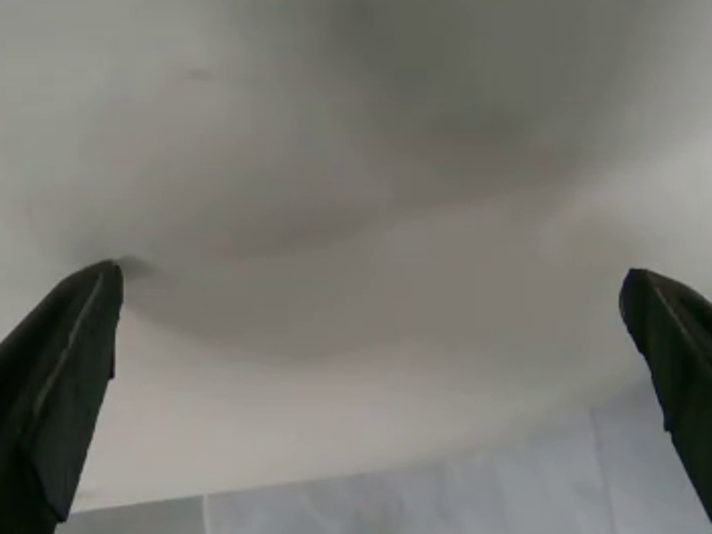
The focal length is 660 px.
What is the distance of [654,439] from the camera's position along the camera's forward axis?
617mm

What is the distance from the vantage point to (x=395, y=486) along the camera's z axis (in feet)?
2.491

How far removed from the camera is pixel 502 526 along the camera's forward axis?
680 millimetres

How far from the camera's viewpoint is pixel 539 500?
664 millimetres

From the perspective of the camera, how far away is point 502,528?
26.74 inches
